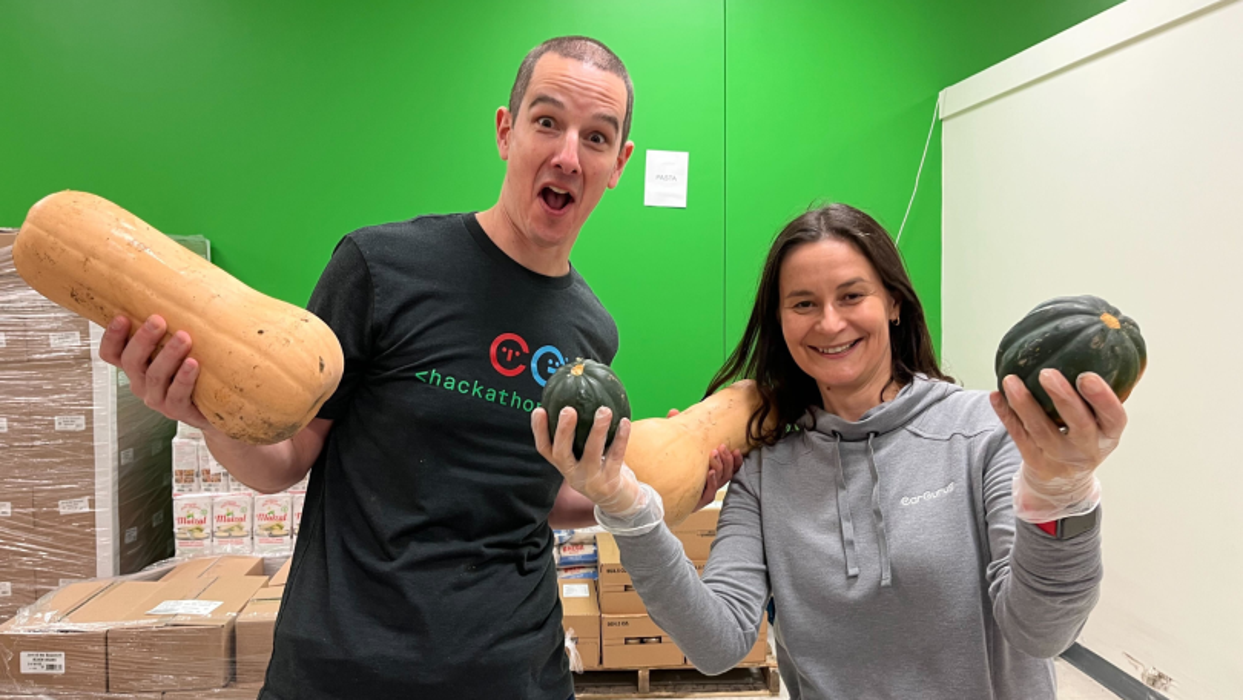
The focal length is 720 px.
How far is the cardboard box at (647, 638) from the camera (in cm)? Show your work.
Edges: (600, 656), (683, 654)
Physical span: about 37.7 cm
Apparent span = sqrt((683 - 600)^2 + (656 - 654)^2) = 83 px
Depth = focal length * physical span / apparent span = 720 * 37.7 / 83 = 327.0 cm
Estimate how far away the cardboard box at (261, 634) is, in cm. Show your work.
Edges: (263, 587), (246, 683)
Physical span: about 35.7 cm
Apparent span = sqrt((263 - 246)^2 + (683 - 587)^2) = 97 px
Depth = focal length * physical span / apparent span = 720 * 35.7 / 97 = 265.0 cm
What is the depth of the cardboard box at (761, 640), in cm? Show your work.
Edges: (765, 613), (741, 664)
Physical span: about 25.4 cm
Apparent span = sqrt((765 - 741)^2 + (664 - 613)^2) = 56 px
Depth = focal length * physical span / apparent span = 720 * 25.4 / 56 = 326.6 cm
